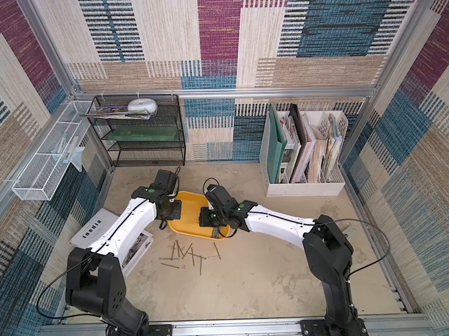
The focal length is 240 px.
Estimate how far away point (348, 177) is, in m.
1.206
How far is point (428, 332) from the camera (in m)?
0.767
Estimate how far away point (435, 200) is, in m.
0.730
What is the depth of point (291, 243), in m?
0.576
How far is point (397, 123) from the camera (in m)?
0.877
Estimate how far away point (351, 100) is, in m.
1.014
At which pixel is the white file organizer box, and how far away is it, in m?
(301, 151), 0.901 m
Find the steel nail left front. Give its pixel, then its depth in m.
(166, 264), 0.900 m
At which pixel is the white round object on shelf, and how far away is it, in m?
(149, 105), 0.901 m
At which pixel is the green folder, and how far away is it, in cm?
(276, 140), 86.6 cm
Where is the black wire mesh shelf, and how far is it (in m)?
(134, 130), 1.095 m
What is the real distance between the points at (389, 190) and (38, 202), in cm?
124.5
